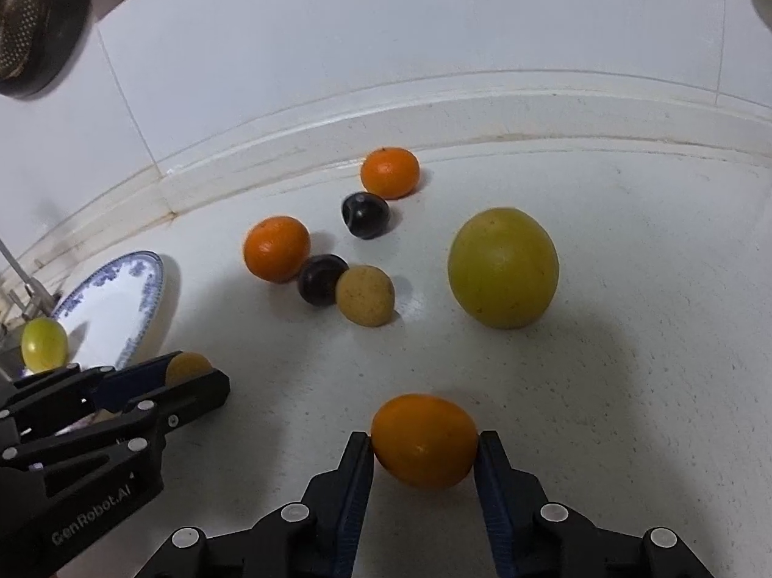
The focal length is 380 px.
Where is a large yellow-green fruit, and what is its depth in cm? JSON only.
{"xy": [503, 267], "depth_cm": 13.7}
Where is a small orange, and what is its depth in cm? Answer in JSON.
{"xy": [422, 437], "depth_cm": 10.7}
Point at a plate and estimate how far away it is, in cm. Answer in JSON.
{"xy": [107, 313], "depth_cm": 23.1}
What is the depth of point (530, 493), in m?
0.09
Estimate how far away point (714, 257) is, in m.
0.18
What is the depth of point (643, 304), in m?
0.16
